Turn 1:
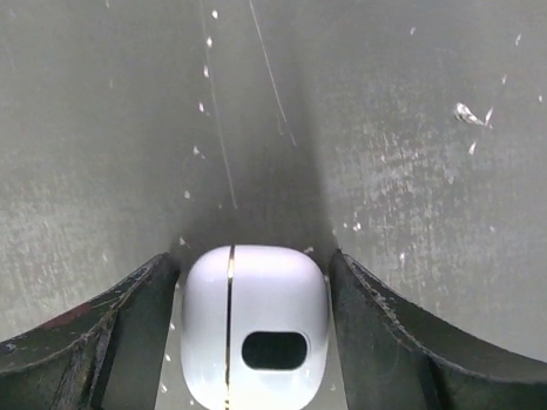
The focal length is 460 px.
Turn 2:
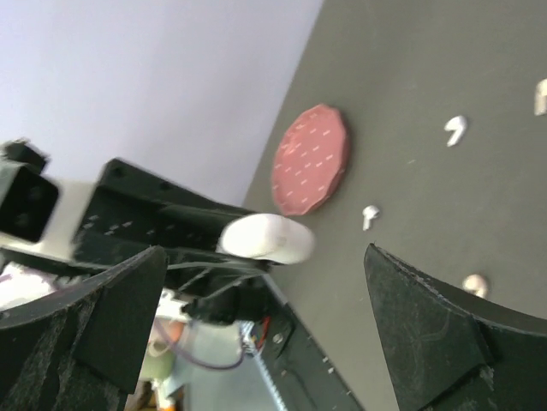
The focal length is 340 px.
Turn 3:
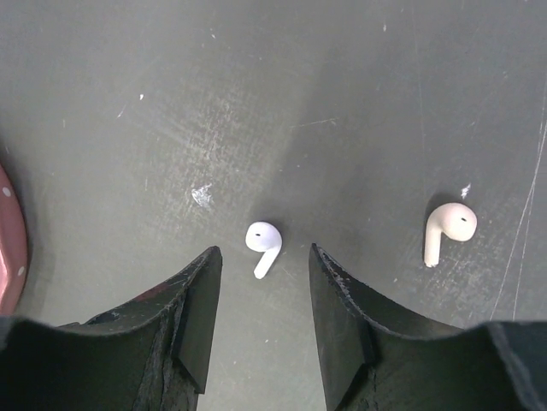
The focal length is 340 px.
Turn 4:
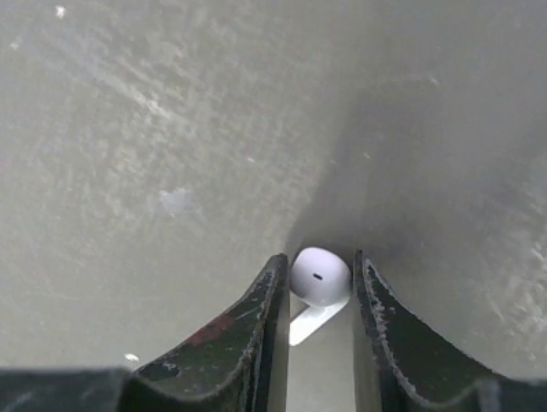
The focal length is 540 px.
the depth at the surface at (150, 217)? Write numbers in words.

Seventeen centimetres

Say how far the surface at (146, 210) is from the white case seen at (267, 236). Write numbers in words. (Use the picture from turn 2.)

Eleven centimetres

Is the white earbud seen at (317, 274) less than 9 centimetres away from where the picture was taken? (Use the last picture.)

No

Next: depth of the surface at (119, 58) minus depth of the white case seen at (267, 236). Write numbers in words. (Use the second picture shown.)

Forty-five centimetres

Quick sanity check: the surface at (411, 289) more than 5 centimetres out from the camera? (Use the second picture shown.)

Yes

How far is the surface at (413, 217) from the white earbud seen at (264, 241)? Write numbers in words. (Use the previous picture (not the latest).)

Seven centimetres

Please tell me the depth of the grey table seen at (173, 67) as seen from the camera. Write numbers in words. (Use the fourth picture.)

Fifteen centimetres

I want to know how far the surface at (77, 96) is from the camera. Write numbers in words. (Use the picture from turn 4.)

Sixteen centimetres

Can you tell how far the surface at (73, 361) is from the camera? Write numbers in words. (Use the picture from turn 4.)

Nineteen centimetres

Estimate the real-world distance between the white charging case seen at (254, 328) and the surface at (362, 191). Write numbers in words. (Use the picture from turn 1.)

Five centimetres

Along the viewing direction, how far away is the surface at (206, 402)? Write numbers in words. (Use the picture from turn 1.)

Fourteen centimetres

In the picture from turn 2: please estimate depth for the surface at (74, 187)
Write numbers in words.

Twenty-three centimetres

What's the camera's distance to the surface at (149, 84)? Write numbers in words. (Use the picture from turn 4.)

Fifteen centimetres

